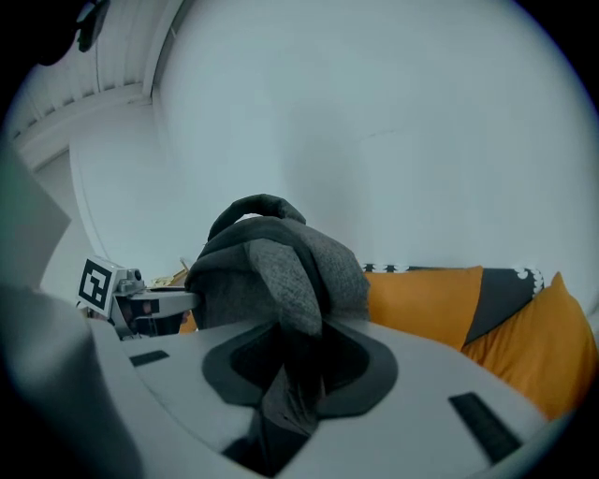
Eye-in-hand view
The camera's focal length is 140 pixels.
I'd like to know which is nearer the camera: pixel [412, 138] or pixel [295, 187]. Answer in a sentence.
For pixel [412, 138] versus pixel [295, 187], closer to the camera is pixel [412, 138].
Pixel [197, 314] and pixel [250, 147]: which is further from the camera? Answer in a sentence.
Between pixel [197, 314] and pixel [250, 147], the object deeper in the scene is pixel [250, 147].
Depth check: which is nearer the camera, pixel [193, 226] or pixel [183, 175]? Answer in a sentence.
When pixel [193, 226] and pixel [183, 175] are compared by distance to the camera, the closer is pixel [183, 175].
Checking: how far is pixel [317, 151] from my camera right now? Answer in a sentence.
The image puts pixel [317, 151] at a depth of 38.5 centimeters.
